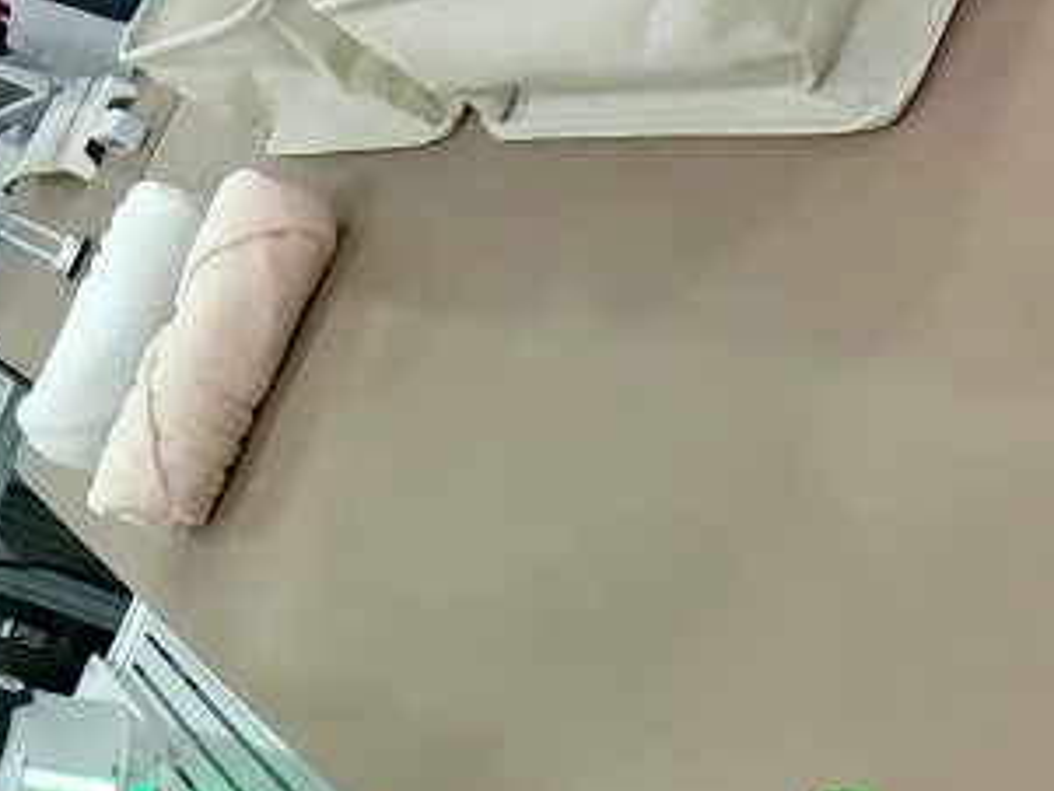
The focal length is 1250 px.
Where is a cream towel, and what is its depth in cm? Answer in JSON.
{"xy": [264, 243], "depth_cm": 68.7}
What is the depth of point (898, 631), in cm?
34.0
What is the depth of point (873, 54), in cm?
39.7
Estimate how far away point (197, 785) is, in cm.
96.5
